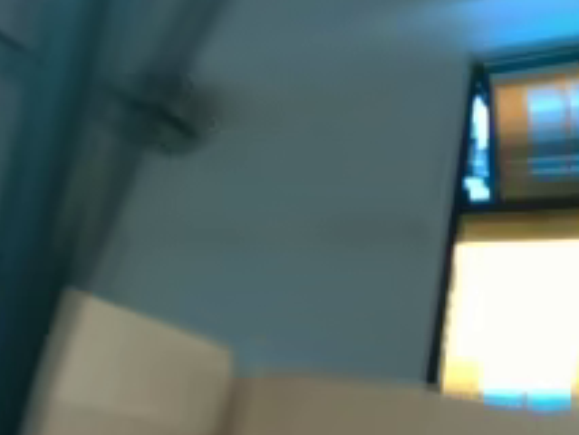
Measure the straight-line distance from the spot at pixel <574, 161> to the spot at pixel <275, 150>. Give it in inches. 52.4 in
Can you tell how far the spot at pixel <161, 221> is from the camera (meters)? 4.275 m
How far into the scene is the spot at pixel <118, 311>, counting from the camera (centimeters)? 119.3 cm
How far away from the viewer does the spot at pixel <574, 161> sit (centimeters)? 321.2 cm
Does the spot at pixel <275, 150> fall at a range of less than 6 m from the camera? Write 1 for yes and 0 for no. 1
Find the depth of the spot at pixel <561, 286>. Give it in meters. 3.092 m
